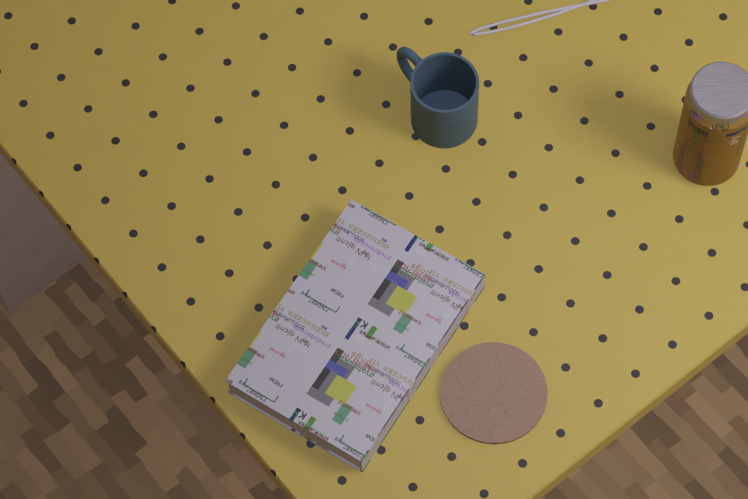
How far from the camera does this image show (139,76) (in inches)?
88.64

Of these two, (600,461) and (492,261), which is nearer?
(492,261)

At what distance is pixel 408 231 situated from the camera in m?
2.139

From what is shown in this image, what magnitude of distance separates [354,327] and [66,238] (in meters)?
0.961

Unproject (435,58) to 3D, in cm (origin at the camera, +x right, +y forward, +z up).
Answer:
(6.1, 217.2, 18.7)

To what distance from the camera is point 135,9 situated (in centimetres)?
228.4

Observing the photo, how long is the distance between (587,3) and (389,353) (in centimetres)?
44.5

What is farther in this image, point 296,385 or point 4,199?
point 4,199

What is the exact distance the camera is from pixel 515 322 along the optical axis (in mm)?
2130

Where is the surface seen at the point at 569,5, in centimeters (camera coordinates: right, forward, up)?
(20.1, 227.0, 25.0)

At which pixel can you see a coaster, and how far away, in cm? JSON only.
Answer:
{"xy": [493, 393], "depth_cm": 209.6}

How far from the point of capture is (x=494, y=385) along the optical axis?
6.888 ft

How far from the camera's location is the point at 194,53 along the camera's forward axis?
89.02 inches

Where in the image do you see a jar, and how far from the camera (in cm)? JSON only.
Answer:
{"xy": [713, 125], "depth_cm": 207.1}

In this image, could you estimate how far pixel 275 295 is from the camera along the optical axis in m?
2.147

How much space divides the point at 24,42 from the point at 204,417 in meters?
0.822

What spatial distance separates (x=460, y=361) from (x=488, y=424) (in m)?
0.069

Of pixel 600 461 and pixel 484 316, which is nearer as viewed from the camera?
pixel 484 316

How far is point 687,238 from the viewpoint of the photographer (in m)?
2.162
